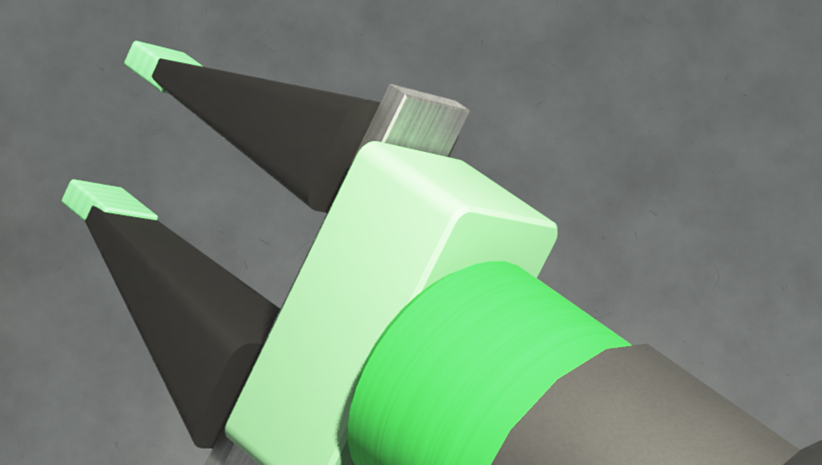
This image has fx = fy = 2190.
Operator: In terms of distance from the camera, by what margin does point (366,68) exceed point (253,415) (feet)? Tell me briefly.
Robot: The additional distance from the camera to point (366,68), beyond point (253,415), is 4.0 ft.
Operator: In terms of distance from the camera, by what margin does point (156,155) exceed point (116,281) (feet)? Tell me briefly.
Robot: The additional distance from the camera to point (156,155), beyond point (116,281), is 3.8 ft.
Operator: In terms of distance from the camera, by what margin does point (521,106) exceed point (215,281) (feet)? Tell me briefly.
Robot: The additional distance from the camera to point (521,106), beyond point (215,281), is 3.8 ft.
Operator: Is point (3,66) at less than 2.7 ft from the camera?
Robot: nope
Operator: How far are point (116,281) and point (3,66) from each other (feet)? Tell me briefly.
Robot: A straight line from point (116,281) to point (3,66) would be 4.0 ft long.
Operator: Point (215,281) to point (366,68), how far (feet)? Tell me briefly.
Robot: Measured point to point, point (215,281) and point (366,68) are 3.9 ft apart.
